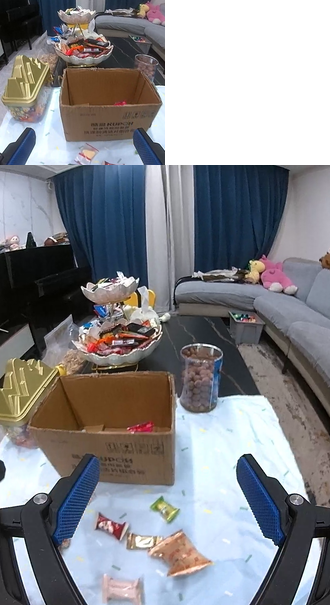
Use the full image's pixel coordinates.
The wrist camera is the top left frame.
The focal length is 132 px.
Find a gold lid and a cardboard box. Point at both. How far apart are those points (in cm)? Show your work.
Gold lid: at (27, 80), depth ≈ 36.8 cm
Cardboard box: at (110, 106), depth ≈ 26.0 cm
Difference across the image ≈ 23.3 cm
Depth difference = 36.8 - 26.0 = 10.8 cm
Straight-line distance = √(difference across the image² + depth difference²) = √(23.3² + 10.8²) = 25.7 cm
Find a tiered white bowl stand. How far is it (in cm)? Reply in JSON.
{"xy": [82, 54], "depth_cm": 55.7}
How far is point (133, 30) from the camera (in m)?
1.728
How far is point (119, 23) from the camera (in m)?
1.702
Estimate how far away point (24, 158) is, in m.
0.081
